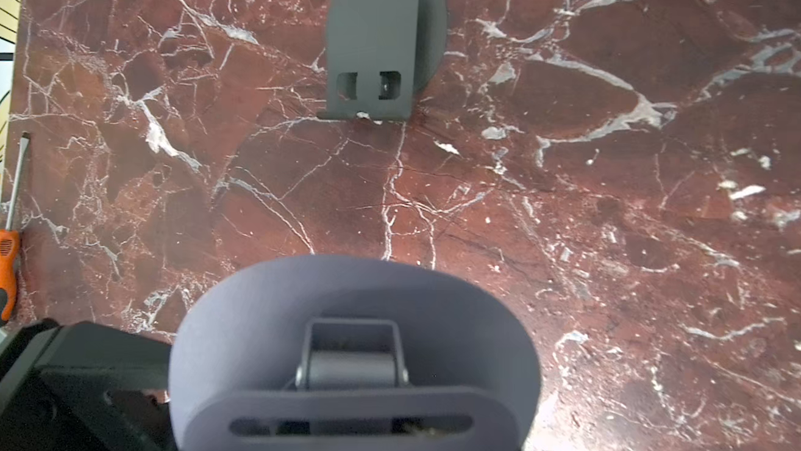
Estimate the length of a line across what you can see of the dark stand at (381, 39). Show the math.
Real size ≈ 7.5 cm
Edges: (325, 34), (445, 46)
Apparent size = sqrt((445 - 325)^2 + (46 - 34)^2) = 121 px
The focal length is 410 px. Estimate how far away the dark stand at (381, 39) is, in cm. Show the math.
Distance = focal length * real size / apparent size = 410 * 7.5 / 121 = 25.4 cm
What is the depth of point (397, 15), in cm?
24.2
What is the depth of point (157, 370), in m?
0.128
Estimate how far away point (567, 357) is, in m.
0.231
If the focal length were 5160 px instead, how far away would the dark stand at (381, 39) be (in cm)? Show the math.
Distance = focal length * real size / apparent size = 5160 * 7.5 / 121 = 319.8 cm
